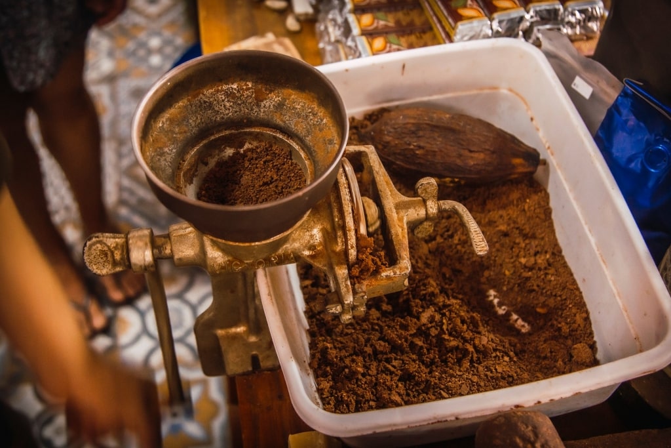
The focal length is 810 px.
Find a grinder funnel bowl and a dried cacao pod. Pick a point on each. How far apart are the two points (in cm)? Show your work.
Grinder funnel bowl: at (225, 124), depth ≈ 54.3 cm
Dried cacao pod: at (448, 147), depth ≈ 70.3 cm
Difference across the image ≈ 17.3 cm
Depth difference = 70.3 − 54.3 = 16.0 cm
Distance = √(difference across the image² + depth difference²) = √(17.3² + 16.0²) = 23.6 cm
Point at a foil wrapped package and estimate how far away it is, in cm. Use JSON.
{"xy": [389, 21], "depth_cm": 85.1}
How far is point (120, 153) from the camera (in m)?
1.03
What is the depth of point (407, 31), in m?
0.85
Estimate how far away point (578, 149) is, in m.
0.69
